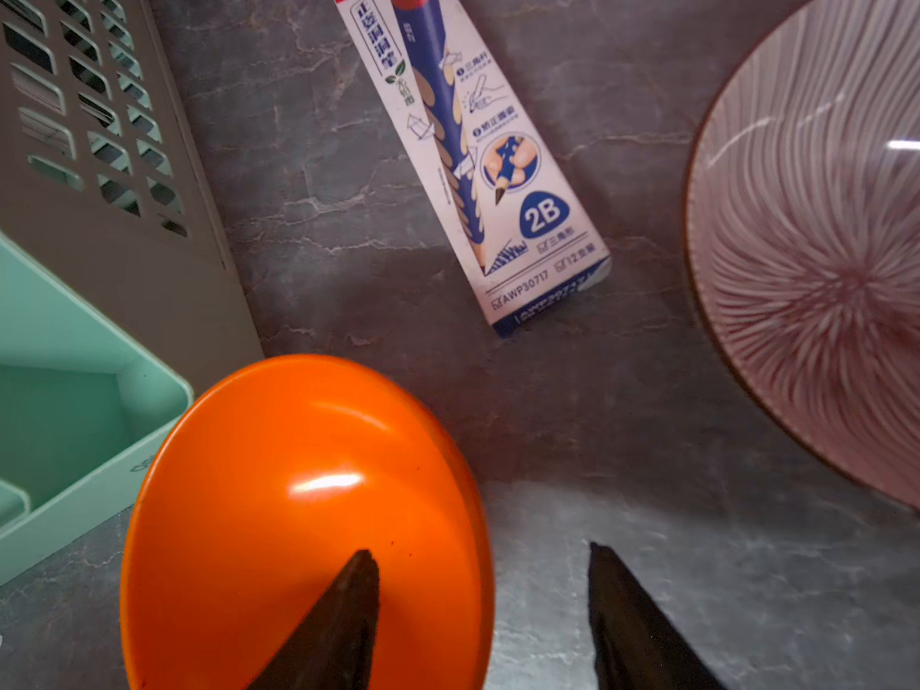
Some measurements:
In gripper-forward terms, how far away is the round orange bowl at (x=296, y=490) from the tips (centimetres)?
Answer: 4.2 centimeters
